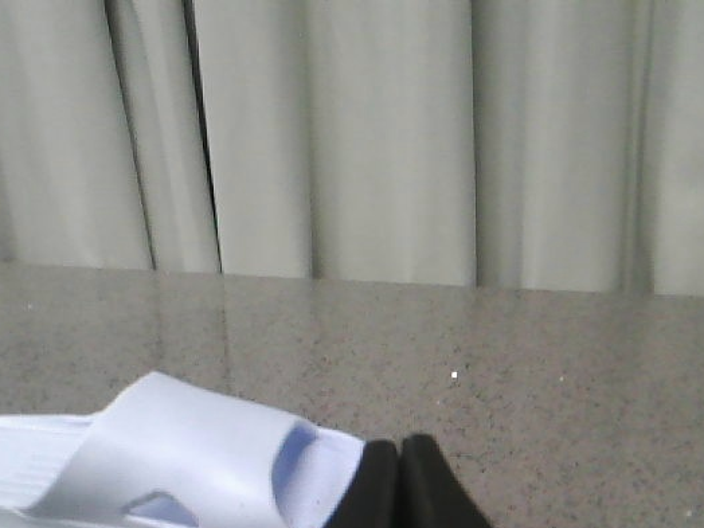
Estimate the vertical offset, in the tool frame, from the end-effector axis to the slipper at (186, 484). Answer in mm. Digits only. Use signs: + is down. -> 89
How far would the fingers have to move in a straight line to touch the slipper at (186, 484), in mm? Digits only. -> 178
